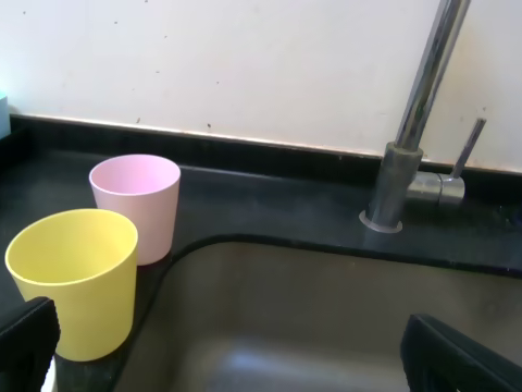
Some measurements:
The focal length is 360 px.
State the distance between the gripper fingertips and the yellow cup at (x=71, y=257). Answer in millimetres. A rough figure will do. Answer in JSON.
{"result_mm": 197}
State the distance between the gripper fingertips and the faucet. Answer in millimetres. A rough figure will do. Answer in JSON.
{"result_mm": 331}
